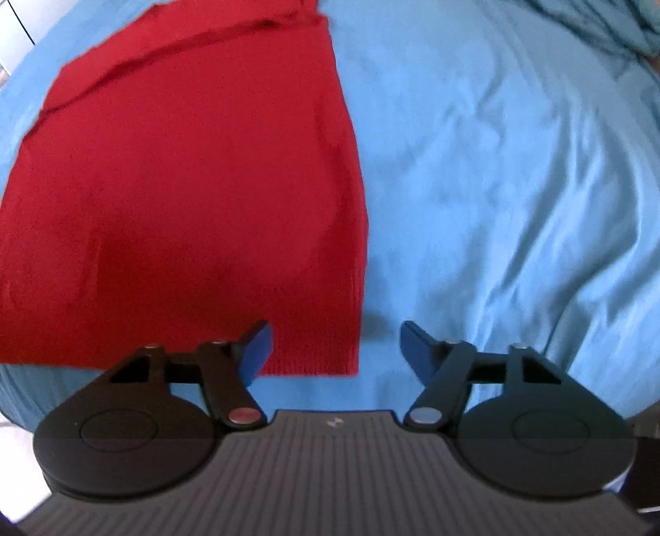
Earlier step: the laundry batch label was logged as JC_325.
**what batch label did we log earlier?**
The logged batch label was JC_325.

**At what distance from the camera does the garment at column 177, row 198 appear? (in meters) No need to be exact.**
0.19 meters

**closer one? the point at column 237, row 307 / the point at column 203, row 62**
the point at column 237, row 307

**What's the z-distance of the point at column 307, row 328 from the camera? (in meters) No need to be exact.**
0.16 meters

**The point at column 548, row 78 vs the point at column 265, row 306: how much deeper into the scene is the first? (in meters) No need to be exact.**
0.06 meters

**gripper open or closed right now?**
The gripper is open.

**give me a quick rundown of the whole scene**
A red knitted garment is laid out on a wrinkled light blue sheet, taking up much of the left side of the view. The right side of the sheet is mostly bare. The dark gripper with its two fingers shows along the bottom edge.

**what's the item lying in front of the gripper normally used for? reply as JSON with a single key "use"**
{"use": "worn as clothing"}

